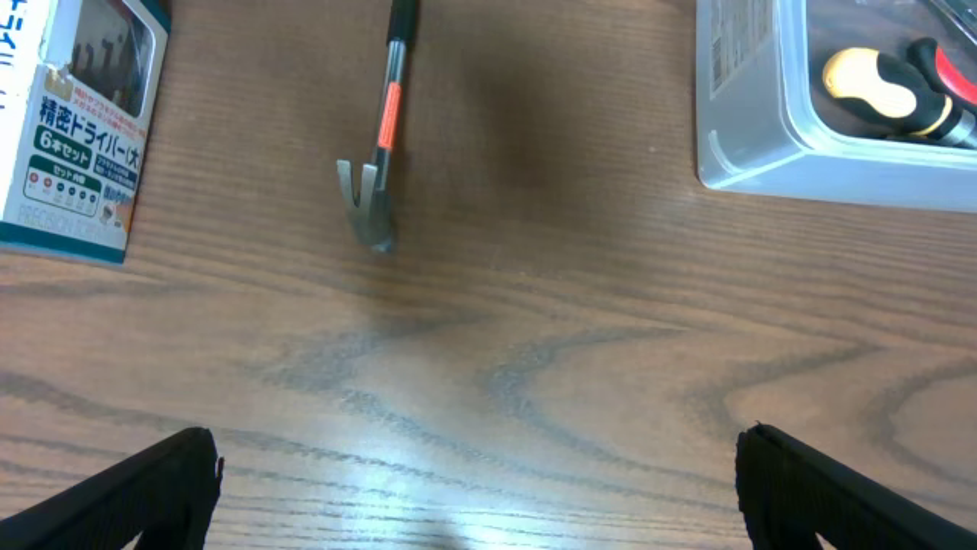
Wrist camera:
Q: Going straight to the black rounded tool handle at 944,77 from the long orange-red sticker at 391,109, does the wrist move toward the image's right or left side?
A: right
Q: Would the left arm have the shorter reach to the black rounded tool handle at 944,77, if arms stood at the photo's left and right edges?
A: no
